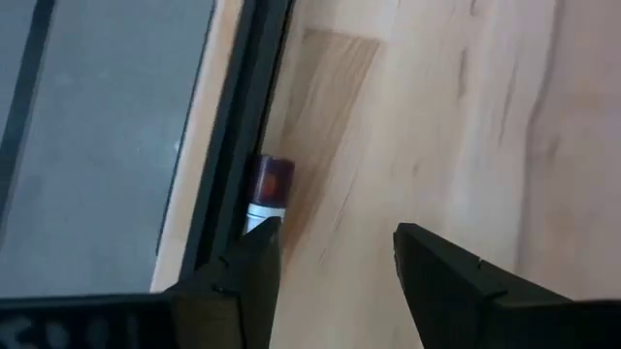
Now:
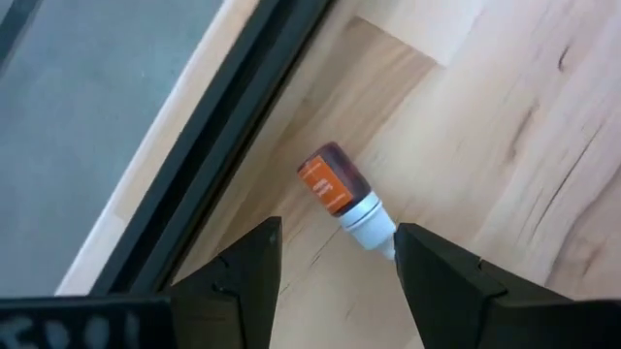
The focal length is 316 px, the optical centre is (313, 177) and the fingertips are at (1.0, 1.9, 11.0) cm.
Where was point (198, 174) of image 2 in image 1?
[229, 180]
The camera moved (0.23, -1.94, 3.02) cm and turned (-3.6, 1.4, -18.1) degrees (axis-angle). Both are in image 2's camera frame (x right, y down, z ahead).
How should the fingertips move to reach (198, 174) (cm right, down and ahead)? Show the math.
Same point in image 1: (229, 180)
Lens distortion: small
Corrected for the turn = (229, 180) rotated by (3.6, -1.4, 18.1) degrees = (227, 133)
Parallax in y = 133 − 174 = -41 px
Pixels from centre = 133 − 177 = -44 px
Depth = (focal length × move down − pixels from centre × move ahead) ÷ parallax = (316 × (-1.94) − (-44) × 3.02) ÷ (-41) = (-613.04 − (-132.88)) ÷ (-41) = -480.16 ÷ (-41) = 11.7 cm
Right of the camera = (x − centre x) × depth ÷ focal length = (198 − 313) × 11.7 ÷ 316 = -4.3 cm
Down from the camera = (y − centre y) × depth ÷ focal length = (174 − 177) × 11.7 ÷ 316 = -0.1 cm
From the fingertips = (right, down, depth) − fingertips = (-4.3, -0.1, 11.7) − (1.0, 1.9, 11.0) = (-5.3, -2.0, 0.7) cm
Would closing now pinch that exact spot? no
